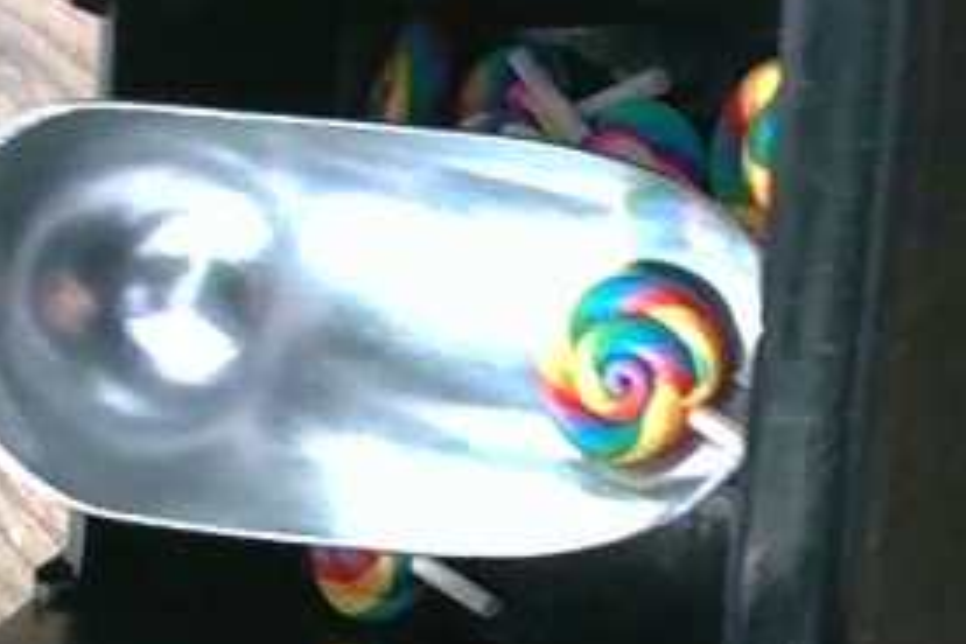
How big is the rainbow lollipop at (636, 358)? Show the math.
Real size ≈ 2.4 cm
Edge pixels: (619, 271), (657, 460)
Apparent size = √((657 − 619)² + (460 − 271)²) = 193 px
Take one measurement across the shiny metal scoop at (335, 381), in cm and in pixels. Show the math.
Real size ≈ 5.7 cm
Edge pixels: (320, 540), (361, 126)
Apparent size = √((361 − 320)² + (540 − 126)²) = 416 px
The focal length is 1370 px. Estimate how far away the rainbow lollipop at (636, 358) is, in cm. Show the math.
Depth = focal length × real size / apparent size = 1370 × 2.4 / 193 = 17.0 cm
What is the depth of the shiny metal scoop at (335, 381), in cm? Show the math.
Depth = focal length × real size / apparent size = 1370 × 5.7 / 416 = 18.8 cm
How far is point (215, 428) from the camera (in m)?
0.195
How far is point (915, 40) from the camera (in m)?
0.093
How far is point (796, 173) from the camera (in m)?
0.097
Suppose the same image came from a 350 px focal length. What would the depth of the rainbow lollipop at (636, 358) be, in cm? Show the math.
Depth = focal length × real size / apparent size = 350 × 2.4 / 193 = 4.4 cm
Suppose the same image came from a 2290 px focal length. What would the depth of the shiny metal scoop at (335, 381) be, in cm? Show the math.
Depth = focal length × real size / apparent size = 2290 × 5.7 / 416 = 31.4 cm
